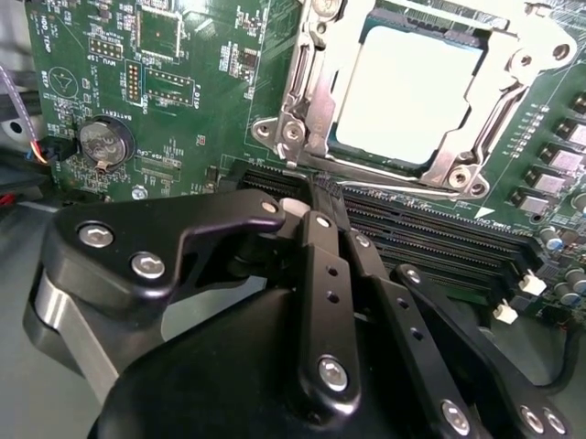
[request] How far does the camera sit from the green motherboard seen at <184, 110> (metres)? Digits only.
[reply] 0.149
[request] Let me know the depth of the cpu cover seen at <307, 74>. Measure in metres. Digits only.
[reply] 0.130
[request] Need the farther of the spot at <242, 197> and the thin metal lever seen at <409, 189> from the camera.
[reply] thin metal lever seen at <409, 189>
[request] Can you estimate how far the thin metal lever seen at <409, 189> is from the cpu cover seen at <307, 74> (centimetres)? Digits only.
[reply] 6.6
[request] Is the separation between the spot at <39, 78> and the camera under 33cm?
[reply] Yep.
